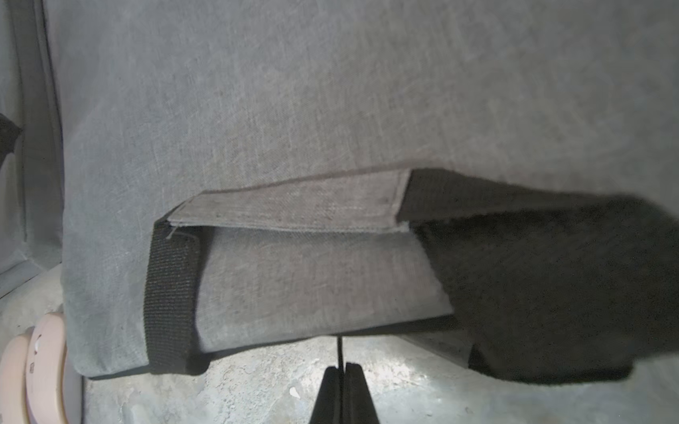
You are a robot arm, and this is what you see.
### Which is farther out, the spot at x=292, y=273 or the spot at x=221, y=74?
spot at x=221, y=74

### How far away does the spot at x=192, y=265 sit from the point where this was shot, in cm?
10.6

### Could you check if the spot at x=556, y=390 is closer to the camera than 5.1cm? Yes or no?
no

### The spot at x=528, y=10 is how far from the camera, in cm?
7.0

